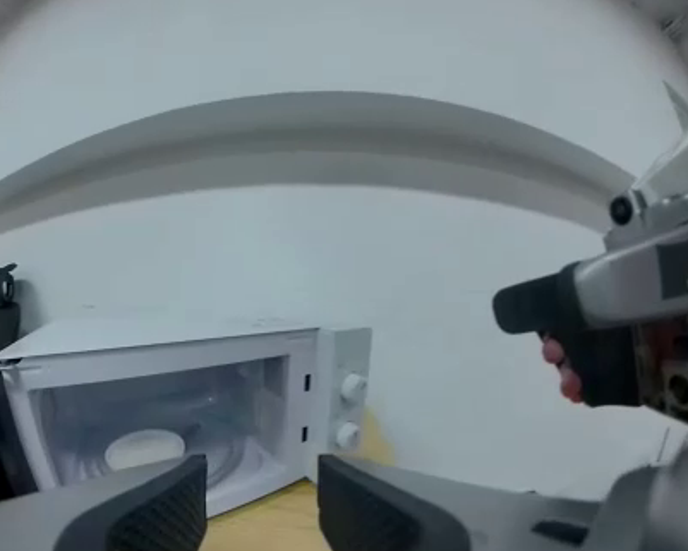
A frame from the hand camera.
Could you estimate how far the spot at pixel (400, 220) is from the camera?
approximately 28.5 in
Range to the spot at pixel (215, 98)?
approximately 20.9 in
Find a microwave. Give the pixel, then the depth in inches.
(184, 364), 8.1 in
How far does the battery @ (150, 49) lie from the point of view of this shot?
The camera can't see the battery from here.
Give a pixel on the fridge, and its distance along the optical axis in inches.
No fridge in view, so I can't say.
